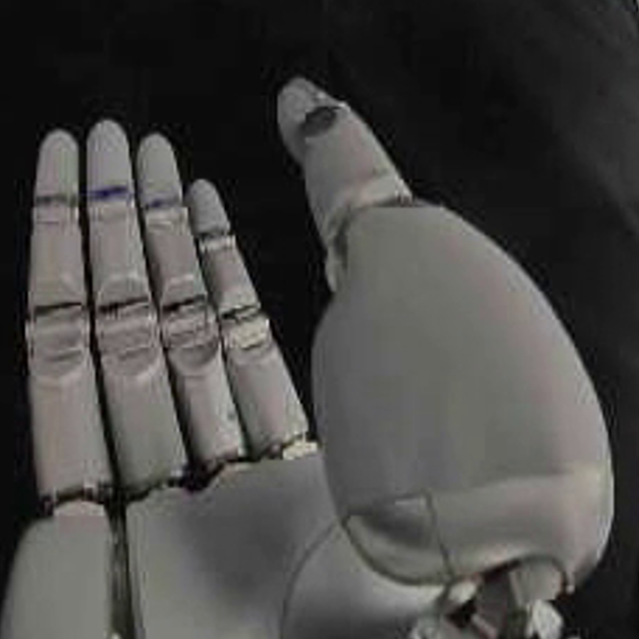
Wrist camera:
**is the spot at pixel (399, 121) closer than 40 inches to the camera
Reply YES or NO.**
YES

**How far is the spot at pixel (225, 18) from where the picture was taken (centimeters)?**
44.7 centimeters

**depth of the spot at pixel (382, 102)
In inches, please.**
20.8 inches

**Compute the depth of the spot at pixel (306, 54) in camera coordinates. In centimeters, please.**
48.9 centimeters

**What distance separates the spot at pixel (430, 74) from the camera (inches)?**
21.5 inches

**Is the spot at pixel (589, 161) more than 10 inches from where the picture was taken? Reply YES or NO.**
YES

